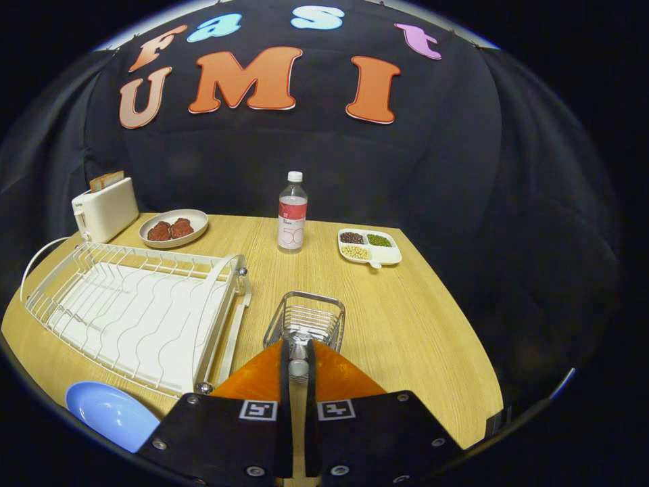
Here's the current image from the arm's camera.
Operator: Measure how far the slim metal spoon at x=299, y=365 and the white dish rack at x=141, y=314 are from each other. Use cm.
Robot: ~29.7 centimeters
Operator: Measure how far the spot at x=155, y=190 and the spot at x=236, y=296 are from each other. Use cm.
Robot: ~64.3 centimeters
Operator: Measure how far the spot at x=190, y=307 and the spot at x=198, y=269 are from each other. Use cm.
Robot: ~10.9 centimeters
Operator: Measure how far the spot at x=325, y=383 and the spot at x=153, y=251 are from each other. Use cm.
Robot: ~35.8 centimeters
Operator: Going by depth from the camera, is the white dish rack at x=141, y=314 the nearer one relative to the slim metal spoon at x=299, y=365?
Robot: no
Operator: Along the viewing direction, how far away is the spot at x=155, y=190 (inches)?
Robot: ~24.1 inches
